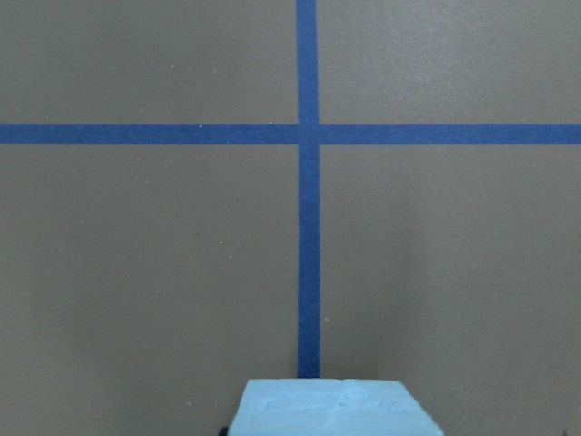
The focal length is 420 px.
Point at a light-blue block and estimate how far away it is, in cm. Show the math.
Location: (285, 406)
Edge pixels: (239, 407), (420, 407)
Size in pixels = 420 - 239 = 181 px
Actual size ≈ 6.0 cm
Depth = focal length × actual size / size in pixels = 420 × 6.0 / 181 = 13.9 cm
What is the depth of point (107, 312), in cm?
19.1
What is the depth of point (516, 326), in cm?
18.6
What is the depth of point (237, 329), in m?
0.189
